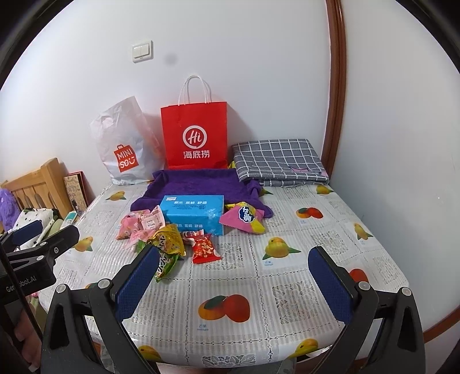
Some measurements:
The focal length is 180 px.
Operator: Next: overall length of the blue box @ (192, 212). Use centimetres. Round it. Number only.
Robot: 13
